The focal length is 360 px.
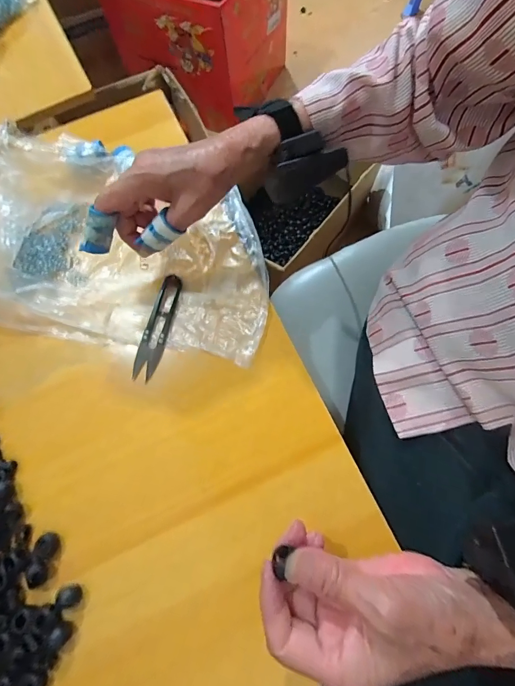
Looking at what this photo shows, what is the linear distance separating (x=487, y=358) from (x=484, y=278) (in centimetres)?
6.1

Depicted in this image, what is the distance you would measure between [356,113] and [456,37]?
83mm

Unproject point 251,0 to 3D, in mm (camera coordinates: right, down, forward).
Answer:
(-13, -828, 765)

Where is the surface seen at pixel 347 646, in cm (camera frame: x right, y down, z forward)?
(4.9, 16.2, 22.6)

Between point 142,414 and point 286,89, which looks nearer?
point 142,414

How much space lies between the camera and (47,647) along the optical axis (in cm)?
28.9

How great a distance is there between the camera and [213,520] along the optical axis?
0.312m

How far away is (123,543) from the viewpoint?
313mm

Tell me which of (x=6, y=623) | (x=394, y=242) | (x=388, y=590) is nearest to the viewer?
(x=388, y=590)

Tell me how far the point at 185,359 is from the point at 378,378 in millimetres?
176

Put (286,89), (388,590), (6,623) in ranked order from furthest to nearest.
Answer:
1. (286,89)
2. (6,623)
3. (388,590)

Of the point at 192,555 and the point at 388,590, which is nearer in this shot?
the point at 388,590

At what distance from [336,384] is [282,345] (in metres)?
0.127

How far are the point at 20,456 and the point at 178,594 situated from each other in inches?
6.80

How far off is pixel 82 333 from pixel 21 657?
0.237 meters

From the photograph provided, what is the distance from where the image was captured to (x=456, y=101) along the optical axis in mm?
267

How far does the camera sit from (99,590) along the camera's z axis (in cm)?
30.5

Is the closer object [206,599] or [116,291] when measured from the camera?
[206,599]

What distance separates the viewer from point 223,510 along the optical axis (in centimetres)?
31.3

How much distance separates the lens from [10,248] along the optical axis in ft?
1.050

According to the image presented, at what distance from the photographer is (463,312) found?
286 millimetres

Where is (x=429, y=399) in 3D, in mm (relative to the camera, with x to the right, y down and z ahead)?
(147, 44, 323)

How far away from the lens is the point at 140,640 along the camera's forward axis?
11.66 inches
